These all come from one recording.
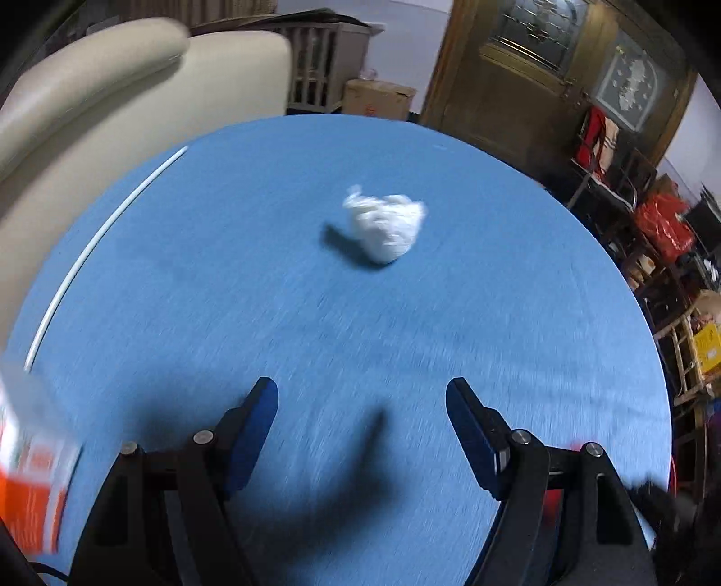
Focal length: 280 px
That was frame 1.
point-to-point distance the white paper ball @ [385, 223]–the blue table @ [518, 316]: 13.9 centimeters
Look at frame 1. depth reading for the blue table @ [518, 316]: 21.1 centimeters
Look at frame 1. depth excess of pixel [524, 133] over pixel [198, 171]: 141.5 centimeters
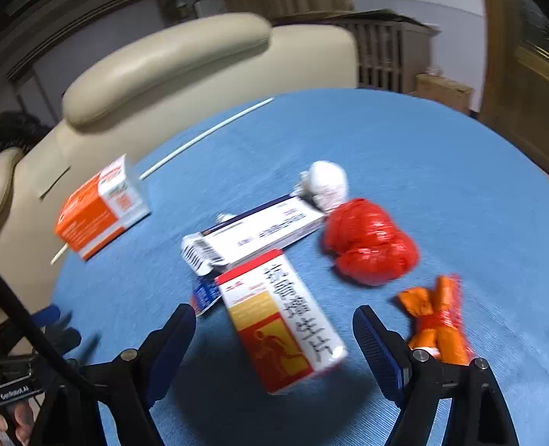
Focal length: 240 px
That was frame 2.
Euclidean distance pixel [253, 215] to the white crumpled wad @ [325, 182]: 7.0 centimeters
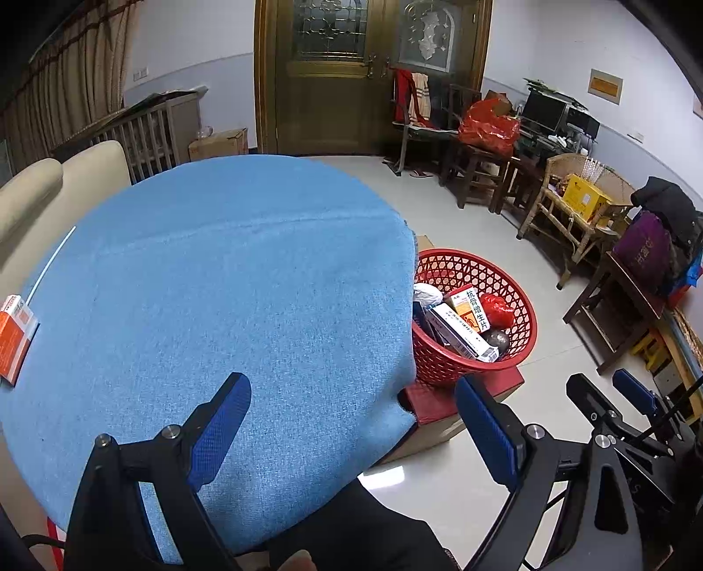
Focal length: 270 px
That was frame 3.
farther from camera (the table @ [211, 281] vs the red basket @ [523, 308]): the red basket
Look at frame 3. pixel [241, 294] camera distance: 28.9 centimeters
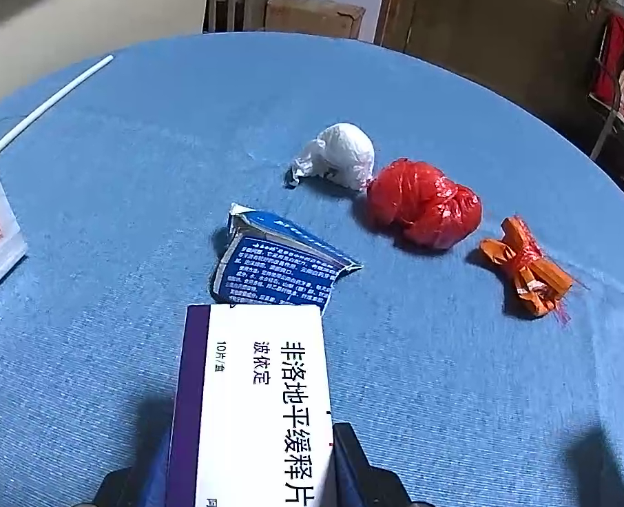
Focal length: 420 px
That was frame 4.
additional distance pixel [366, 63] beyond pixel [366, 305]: 33.0 centimeters
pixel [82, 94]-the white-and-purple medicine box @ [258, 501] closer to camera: the white-and-purple medicine box @ [258, 501]
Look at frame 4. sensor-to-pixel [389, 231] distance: 29.6 centimeters
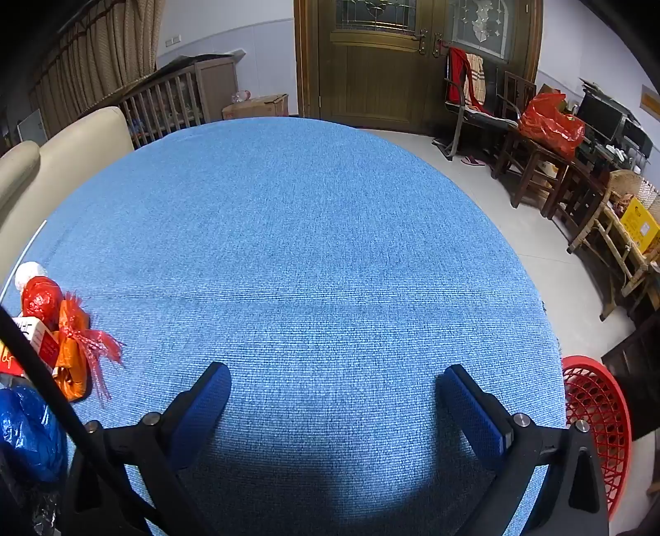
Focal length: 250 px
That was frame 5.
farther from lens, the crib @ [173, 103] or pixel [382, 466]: the crib @ [173, 103]
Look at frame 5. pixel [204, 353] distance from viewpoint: 11.7 centimeters
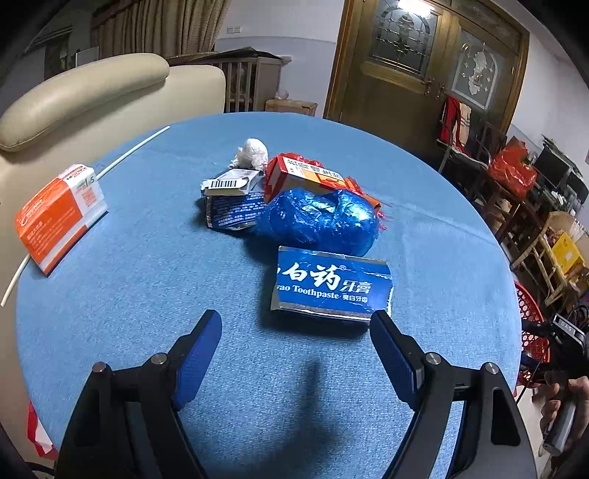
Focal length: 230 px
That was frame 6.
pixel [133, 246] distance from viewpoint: 20.2 centimeters
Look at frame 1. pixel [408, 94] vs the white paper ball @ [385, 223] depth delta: 128.4 centimeters
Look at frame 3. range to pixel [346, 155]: 246.5 centimeters
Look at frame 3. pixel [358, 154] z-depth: 249.7 centimeters
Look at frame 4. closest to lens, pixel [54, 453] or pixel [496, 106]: pixel [54, 453]
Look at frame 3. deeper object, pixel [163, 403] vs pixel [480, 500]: pixel [480, 500]
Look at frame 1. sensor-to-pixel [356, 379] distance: 16.4 centimeters
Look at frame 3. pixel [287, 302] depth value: 28.4 centimeters
